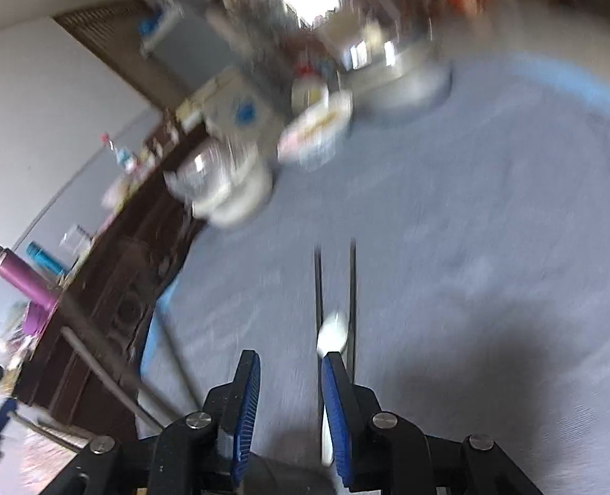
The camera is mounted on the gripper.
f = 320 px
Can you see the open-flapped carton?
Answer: No.
camera to the surface at (125, 326) distance pls
Round it. Answer in a sentence.
Answer: That's 0.6 meters.
What is the direct line distance between the white spoon located at (332, 333) and the surface at (221, 60)? Round it. Tell me briefly. Write "missing" for anything that's not in the picture.
Answer: Approximately 3.1 meters.
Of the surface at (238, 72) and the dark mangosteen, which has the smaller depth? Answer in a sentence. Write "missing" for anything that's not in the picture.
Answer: missing
I need to know if the surface at (207, 88) is closer than 3 meters to the camera.
Answer: Yes.
